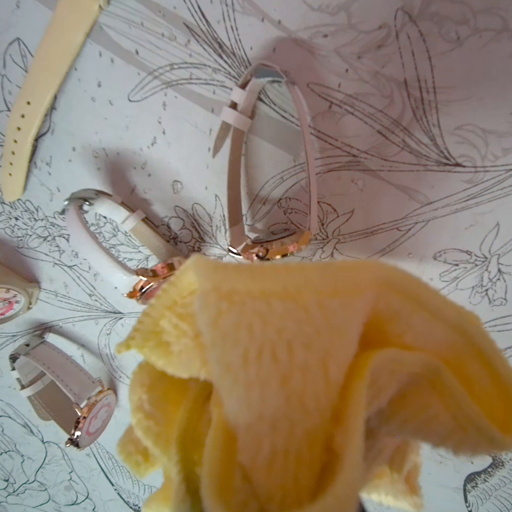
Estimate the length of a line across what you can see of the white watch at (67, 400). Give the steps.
Physical size ~ 7.0 cm
Opposite edges: (11, 353), (104, 430)
Size in pixels = sqrt((104 - 11)**2 + (430 - 353)**2) = 121 px
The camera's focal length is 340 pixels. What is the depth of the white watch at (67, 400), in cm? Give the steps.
Depth = focal length * physical size / size in pixels = 340 * 7.0 / 121 = 19.7 cm
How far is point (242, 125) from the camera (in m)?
0.143
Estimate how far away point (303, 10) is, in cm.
13.5
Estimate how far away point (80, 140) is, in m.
0.168
